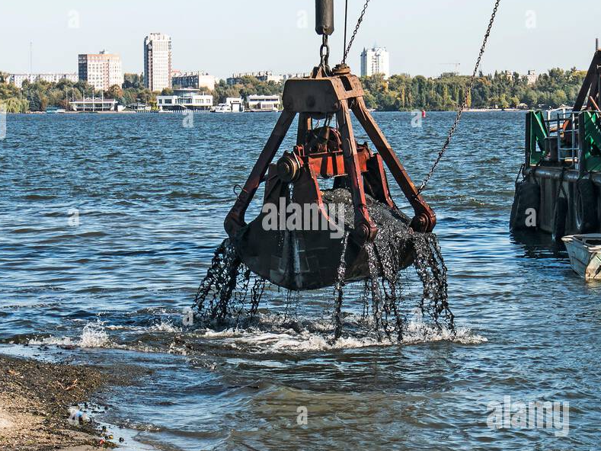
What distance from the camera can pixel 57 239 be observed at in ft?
99.7

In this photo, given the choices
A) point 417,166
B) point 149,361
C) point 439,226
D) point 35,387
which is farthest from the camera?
point 417,166

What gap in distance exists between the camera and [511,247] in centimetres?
2986

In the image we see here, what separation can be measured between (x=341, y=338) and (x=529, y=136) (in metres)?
21.7

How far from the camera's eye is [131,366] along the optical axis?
48.4 feet

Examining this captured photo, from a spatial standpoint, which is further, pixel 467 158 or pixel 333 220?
pixel 467 158

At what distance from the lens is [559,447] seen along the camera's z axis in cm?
1125

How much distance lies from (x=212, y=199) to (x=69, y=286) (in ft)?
72.5

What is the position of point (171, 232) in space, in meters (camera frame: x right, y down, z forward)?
(-3.67, 0.21, 32.45)

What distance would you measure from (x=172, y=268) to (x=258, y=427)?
13.2 metres

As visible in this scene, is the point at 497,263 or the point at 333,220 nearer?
the point at 333,220

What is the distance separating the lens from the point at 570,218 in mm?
30763

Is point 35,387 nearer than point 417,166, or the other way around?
point 35,387

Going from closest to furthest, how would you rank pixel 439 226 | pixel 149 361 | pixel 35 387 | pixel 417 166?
pixel 35 387 → pixel 149 361 → pixel 439 226 → pixel 417 166

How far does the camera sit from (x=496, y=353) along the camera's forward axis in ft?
52.2

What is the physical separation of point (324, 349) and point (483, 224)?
20935 mm

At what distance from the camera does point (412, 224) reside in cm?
1519

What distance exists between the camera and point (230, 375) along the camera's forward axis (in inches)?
565

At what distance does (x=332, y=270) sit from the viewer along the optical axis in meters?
14.2

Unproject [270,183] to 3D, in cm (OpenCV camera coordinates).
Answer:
(-39, -53, 1468)

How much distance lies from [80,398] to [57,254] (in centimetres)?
1488

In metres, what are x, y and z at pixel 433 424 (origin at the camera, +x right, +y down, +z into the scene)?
(1.42, 2.13, 12.10)

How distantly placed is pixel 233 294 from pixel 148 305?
5.83ft
